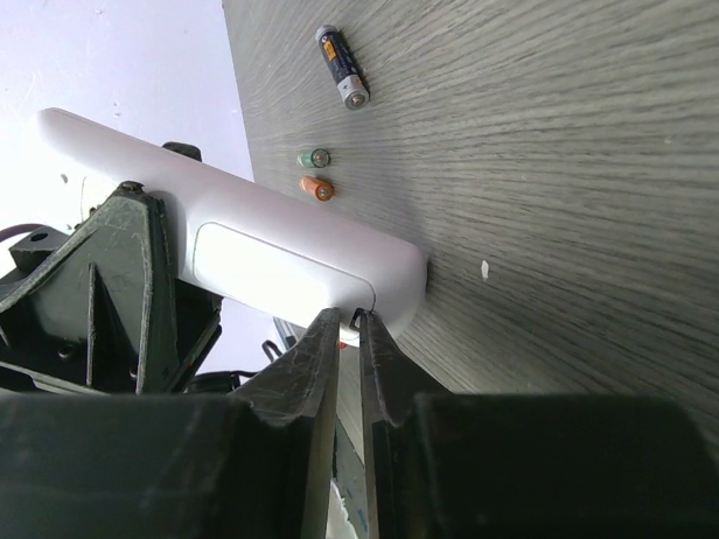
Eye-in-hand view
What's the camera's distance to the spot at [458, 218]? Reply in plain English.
The distance between the lens and the spot at [458, 218] is 12.8 cm.
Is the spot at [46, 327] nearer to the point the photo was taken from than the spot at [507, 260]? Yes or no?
no
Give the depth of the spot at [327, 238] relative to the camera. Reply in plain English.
The camera sees the spot at [327, 238] at a depth of 14.4 cm.
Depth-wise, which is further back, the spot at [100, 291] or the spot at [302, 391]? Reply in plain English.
Ranking the spot at [100, 291] and the spot at [302, 391] by depth, the farther comes out as the spot at [100, 291].
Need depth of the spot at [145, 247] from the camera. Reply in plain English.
Measured from the camera, the spot at [145, 247] is 13.9 cm away.
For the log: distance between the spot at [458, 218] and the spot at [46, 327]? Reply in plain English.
A string stretched from the spot at [458, 218] to the spot at [46, 327] would measure 15.9 cm.
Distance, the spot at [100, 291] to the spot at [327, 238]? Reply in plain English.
The segment joining the spot at [100, 291] and the spot at [327, 238] has a length of 8.1 cm.
